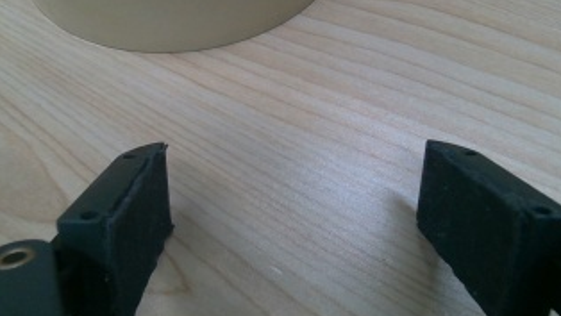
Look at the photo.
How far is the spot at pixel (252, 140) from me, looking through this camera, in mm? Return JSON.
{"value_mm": 117}
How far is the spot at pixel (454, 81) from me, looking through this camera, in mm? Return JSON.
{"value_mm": 131}
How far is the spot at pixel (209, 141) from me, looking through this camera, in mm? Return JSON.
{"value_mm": 116}
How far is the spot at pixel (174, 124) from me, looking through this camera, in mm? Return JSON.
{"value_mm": 119}
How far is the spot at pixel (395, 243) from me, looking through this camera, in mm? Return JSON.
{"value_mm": 105}
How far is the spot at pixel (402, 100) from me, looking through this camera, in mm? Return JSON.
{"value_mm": 127}
